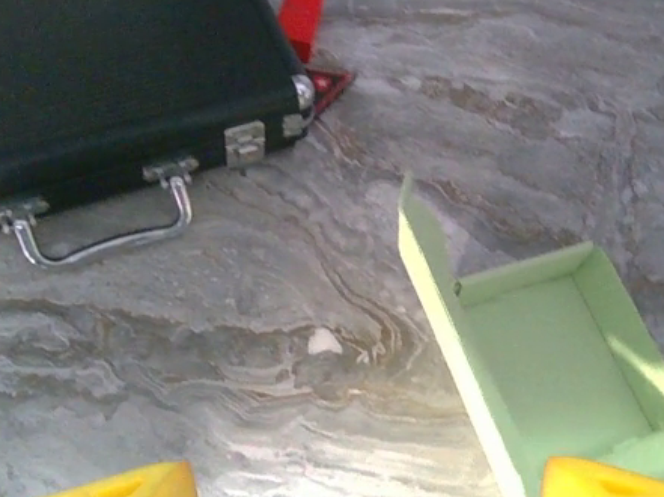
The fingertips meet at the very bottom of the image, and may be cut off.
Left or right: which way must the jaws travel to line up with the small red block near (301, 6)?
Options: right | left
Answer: left
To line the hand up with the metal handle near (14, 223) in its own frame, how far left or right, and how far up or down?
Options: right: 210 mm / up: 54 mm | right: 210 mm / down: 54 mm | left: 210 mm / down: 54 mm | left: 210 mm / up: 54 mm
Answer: left: 210 mm / down: 54 mm
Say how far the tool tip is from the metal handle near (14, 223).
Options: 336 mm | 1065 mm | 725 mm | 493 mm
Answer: 336 mm
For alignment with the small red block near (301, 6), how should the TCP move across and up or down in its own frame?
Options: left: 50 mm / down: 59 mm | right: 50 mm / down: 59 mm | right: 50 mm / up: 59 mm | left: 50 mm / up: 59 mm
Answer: left: 50 mm / up: 59 mm
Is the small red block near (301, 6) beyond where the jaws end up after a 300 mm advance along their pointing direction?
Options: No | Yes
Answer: Yes
